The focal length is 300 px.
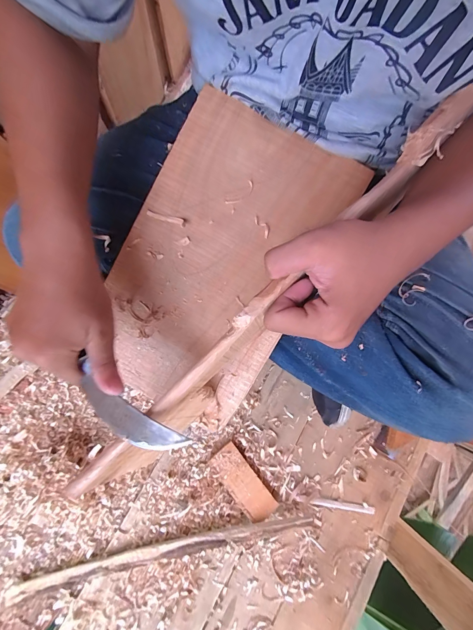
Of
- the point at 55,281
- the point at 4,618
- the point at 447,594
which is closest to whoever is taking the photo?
the point at 55,281

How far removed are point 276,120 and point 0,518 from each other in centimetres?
64.8

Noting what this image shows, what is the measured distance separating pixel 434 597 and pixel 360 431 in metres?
0.200

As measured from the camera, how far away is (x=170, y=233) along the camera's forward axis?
32.7 centimetres

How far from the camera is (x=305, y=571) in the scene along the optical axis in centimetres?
44.0

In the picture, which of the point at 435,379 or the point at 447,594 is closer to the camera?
the point at 435,379

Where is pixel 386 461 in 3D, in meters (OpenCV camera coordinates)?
(0.241, 0.236, 0.481)

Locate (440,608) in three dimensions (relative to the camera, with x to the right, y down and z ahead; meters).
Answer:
(0.229, 0.330, 0.336)

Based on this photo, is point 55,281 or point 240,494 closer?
point 55,281

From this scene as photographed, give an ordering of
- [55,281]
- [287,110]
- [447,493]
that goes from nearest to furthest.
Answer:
1. [55,281]
2. [287,110]
3. [447,493]

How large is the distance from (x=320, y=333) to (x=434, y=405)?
0.141 metres

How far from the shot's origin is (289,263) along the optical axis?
0.199 metres

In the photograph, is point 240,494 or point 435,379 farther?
point 240,494

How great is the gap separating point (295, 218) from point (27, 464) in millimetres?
499

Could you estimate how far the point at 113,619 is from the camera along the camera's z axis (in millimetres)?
425

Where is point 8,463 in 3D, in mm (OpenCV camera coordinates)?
(-335, 218, 440)

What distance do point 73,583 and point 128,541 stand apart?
0.281 ft

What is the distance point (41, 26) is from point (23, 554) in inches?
25.04

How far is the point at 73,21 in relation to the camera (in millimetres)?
228

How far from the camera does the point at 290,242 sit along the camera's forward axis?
7.74 inches

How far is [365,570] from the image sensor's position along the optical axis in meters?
0.443

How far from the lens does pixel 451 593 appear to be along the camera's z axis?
33.2 cm

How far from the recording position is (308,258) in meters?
0.194
